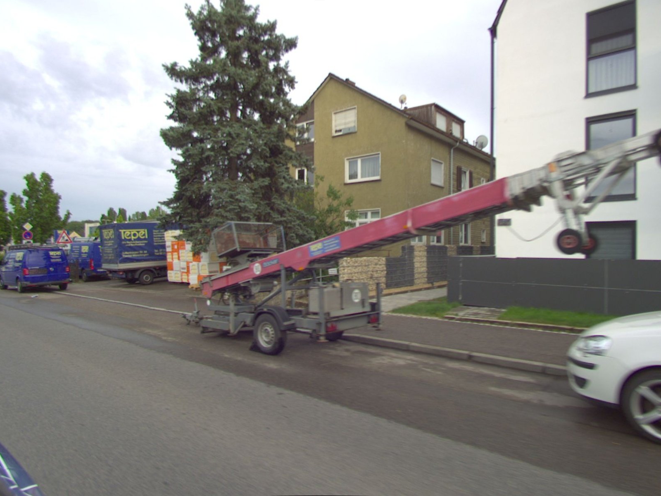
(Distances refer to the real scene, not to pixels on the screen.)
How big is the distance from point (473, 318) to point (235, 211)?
826cm

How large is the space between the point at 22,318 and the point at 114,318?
275 cm

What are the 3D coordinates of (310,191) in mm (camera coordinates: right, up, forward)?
(-776, 2128, 15835)

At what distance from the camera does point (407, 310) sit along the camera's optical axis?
9.90 metres

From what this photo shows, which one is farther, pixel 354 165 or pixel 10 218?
pixel 10 218

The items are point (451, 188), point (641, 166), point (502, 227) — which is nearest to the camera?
point (641, 166)

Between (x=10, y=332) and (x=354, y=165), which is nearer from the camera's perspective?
(x=10, y=332)

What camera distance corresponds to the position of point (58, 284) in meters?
18.3

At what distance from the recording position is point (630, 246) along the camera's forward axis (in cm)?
1095

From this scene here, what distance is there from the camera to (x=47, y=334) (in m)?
8.39

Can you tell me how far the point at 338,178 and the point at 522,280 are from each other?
48.5ft

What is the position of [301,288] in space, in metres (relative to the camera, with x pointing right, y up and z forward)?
(-0.48, -0.66, 6.97)

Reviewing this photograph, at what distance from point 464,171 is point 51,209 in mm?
37357

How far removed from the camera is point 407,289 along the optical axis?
1451 centimetres

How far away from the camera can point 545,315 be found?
8.10m

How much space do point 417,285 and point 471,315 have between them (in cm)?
665

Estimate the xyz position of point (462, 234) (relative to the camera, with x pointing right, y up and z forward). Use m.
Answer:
(8.16, 0.79, 25.74)

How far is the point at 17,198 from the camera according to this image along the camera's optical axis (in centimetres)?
3890

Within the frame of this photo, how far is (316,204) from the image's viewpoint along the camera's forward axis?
2106 centimetres

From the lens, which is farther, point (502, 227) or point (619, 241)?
point (502, 227)

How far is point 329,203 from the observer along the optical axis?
2307 cm

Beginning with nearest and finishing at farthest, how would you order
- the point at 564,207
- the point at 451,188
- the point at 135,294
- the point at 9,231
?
the point at 564,207
the point at 135,294
the point at 451,188
the point at 9,231

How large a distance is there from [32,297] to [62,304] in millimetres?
4359
